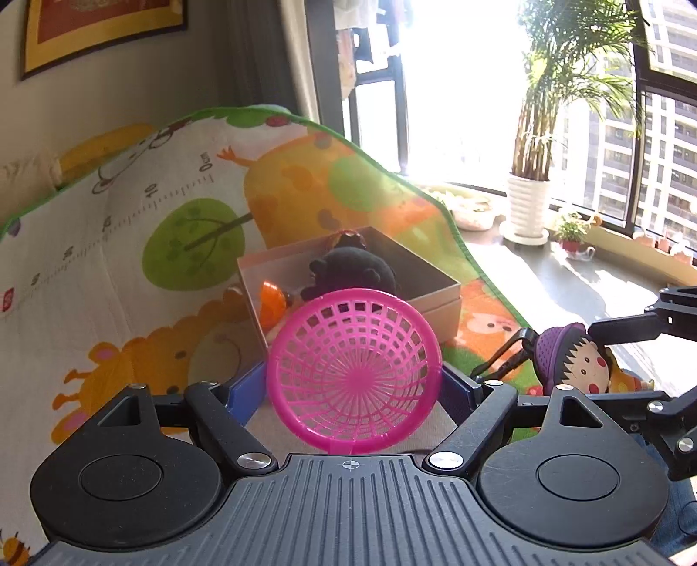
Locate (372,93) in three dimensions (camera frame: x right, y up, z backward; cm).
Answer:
(22.5, 187.2, -274.0)

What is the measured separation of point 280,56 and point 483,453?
2.952ft

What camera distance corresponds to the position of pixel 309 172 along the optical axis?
0.506 meters

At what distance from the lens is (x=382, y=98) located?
2.673 meters

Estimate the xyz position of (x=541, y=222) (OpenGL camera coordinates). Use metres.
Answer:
(1.153, 0.385, -1.675)

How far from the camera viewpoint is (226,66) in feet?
3.055

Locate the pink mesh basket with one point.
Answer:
(354,370)

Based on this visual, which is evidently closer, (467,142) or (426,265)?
(426,265)

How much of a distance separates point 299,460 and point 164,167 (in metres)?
0.580

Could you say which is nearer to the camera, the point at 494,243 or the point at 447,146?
the point at 494,243

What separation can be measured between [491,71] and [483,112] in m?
0.385

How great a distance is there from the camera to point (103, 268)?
0.399 m

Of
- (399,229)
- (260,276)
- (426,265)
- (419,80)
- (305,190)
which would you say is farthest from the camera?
(419,80)

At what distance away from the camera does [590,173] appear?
5.322 feet

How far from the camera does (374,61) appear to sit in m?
2.236

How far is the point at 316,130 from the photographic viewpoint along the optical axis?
53.2 cm

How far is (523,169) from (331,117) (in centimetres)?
119.5

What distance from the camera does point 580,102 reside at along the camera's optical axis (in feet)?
4.271
